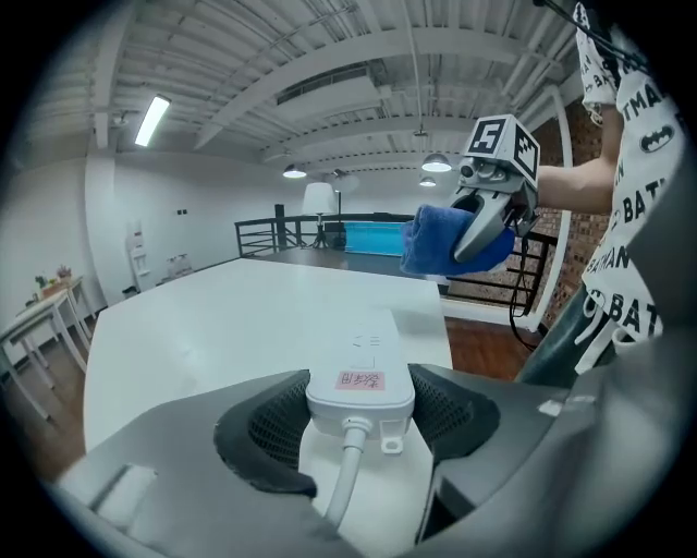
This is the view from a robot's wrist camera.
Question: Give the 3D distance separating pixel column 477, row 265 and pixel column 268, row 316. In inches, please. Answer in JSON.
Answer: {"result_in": 12.9}

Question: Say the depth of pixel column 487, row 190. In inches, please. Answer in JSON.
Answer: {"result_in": 6.1}

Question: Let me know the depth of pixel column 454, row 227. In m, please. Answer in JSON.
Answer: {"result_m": 0.169}

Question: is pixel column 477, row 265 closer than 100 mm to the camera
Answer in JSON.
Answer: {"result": false}

